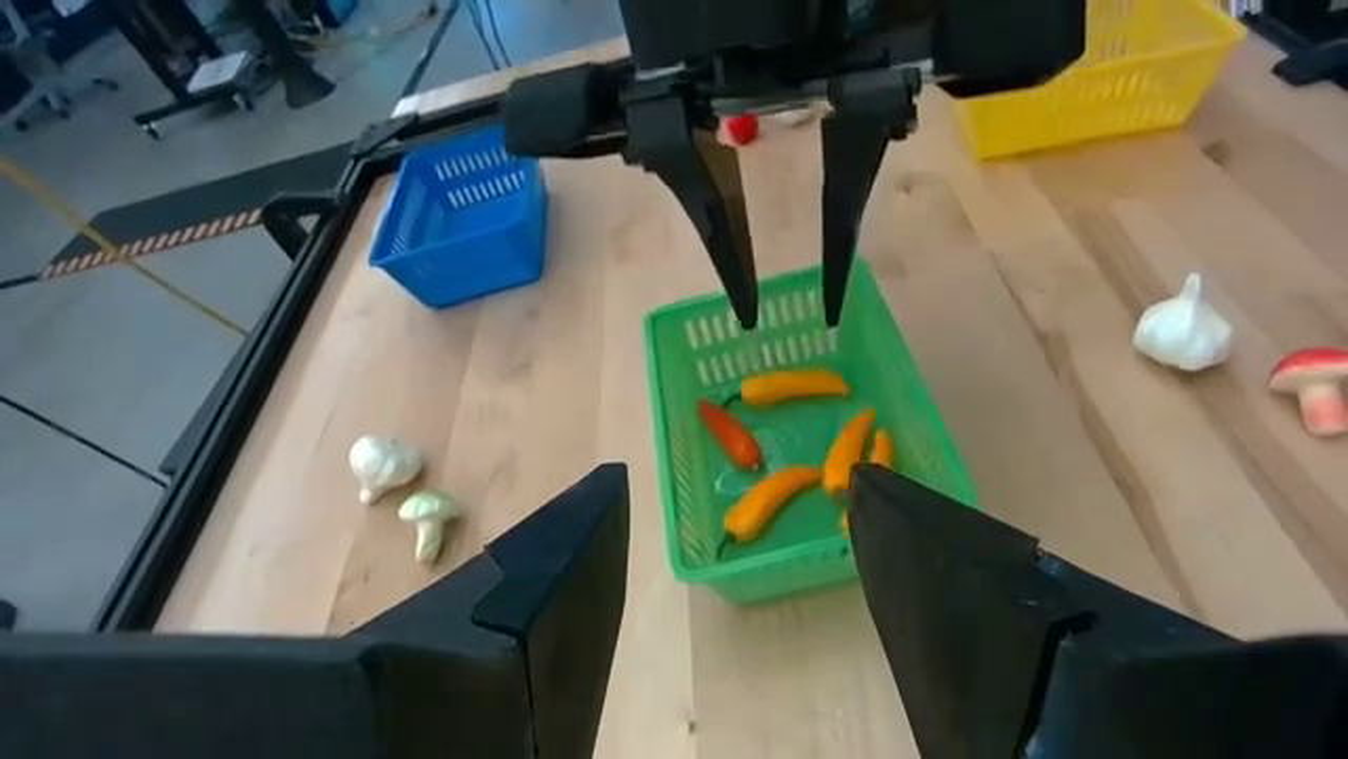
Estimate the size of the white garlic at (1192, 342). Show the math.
Physical span ≈ 3.5 cm
Endpoints: (1159, 302), (1211, 365)
Apparent span = √((1211 - 1159)² + (365 - 302)²) = 82 px
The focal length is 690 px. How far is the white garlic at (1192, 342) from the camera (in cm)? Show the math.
Depth = focal length × physical span / apparent span = 690 × 3.5 / 82 = 29.5 cm
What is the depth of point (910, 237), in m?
0.420
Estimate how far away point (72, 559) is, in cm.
172.3
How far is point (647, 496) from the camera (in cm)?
34.5
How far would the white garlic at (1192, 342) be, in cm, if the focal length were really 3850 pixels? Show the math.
Depth = focal length × physical span / apparent span = 3850 × 3.5 / 82 = 164.3 cm
